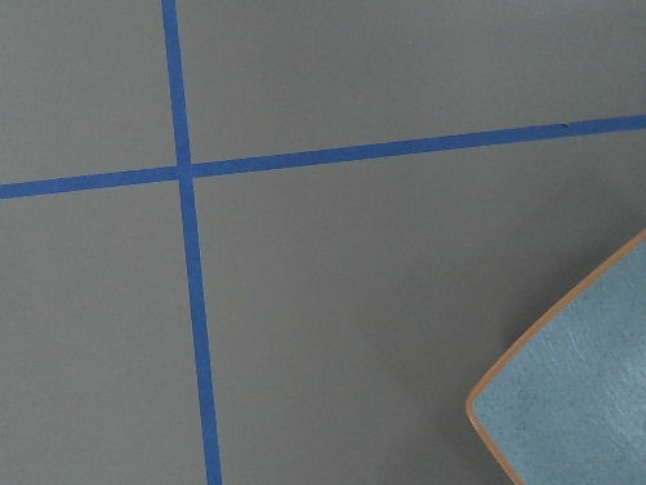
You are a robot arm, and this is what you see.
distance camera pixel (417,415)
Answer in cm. 40.4
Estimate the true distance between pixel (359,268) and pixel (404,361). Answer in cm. 7.0
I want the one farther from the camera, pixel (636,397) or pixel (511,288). pixel (511,288)
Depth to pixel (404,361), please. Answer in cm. 40.8
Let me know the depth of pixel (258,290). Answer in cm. 41.1
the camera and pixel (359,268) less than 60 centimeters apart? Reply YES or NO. YES.
